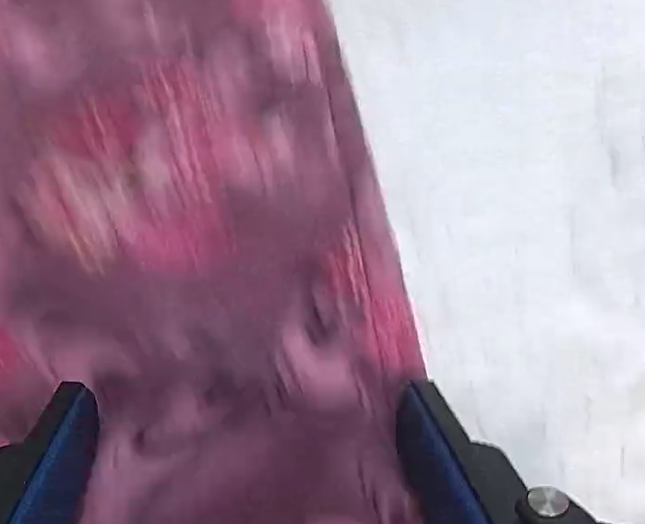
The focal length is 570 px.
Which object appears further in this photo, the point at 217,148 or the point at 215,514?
the point at 217,148

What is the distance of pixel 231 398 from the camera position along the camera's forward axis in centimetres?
11.1

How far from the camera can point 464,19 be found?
0.567ft

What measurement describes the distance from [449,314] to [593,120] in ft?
0.261

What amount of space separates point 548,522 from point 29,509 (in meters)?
0.078

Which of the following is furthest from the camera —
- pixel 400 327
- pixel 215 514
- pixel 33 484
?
pixel 400 327

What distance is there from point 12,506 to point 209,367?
0.167ft

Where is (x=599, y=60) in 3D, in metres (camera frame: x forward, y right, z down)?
(0.166, 0.095, -0.065)

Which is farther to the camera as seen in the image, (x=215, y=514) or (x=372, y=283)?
(x=372, y=283)

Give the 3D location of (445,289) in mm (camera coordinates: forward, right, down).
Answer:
(131, 29, 6)

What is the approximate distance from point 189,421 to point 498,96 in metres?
0.123

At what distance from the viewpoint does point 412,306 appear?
12.9 cm

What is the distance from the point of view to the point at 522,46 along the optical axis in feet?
0.549

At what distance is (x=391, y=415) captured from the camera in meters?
0.113

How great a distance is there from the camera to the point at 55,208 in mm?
124

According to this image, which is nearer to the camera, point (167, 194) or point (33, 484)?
point (33, 484)

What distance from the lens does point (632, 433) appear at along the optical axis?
114 mm

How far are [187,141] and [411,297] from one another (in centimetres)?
6.6

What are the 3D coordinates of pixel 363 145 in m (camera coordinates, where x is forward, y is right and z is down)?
(0.144, 0.011, -0.030)

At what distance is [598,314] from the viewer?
0.127 m

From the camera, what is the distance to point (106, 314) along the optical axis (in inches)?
4.55

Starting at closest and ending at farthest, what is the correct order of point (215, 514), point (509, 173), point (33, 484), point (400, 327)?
point (33, 484) < point (215, 514) < point (400, 327) < point (509, 173)

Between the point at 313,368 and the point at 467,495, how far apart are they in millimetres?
43
